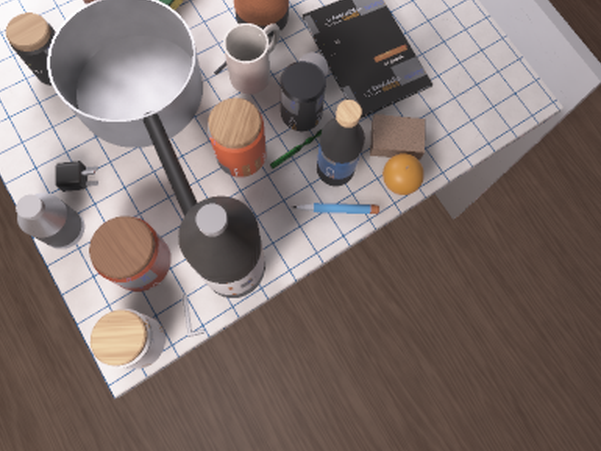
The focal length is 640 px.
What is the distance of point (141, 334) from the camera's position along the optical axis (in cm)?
81.7

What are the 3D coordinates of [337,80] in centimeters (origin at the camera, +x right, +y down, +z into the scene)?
(6.0, -23.5, 101.9)

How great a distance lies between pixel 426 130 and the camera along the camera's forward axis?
1.01m

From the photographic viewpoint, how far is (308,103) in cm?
89.9

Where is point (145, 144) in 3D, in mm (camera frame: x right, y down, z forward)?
(-231, -125, 989)

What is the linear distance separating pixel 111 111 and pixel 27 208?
0.23 metres

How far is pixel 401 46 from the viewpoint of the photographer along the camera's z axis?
40.73 inches

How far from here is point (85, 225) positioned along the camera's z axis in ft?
3.19

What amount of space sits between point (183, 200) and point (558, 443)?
130.9cm

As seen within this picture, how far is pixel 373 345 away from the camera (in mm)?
1731

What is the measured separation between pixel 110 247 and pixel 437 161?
49.7 centimetres

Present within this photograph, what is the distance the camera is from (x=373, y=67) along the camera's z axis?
1.02m

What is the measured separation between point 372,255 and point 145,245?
1016 millimetres

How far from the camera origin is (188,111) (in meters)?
0.97

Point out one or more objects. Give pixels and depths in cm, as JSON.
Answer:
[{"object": "book", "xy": [367, 52], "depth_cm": 103.1}, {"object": "jar", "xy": [32, 42], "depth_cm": 89.5}, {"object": "plug", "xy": [74, 175], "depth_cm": 95.1}]
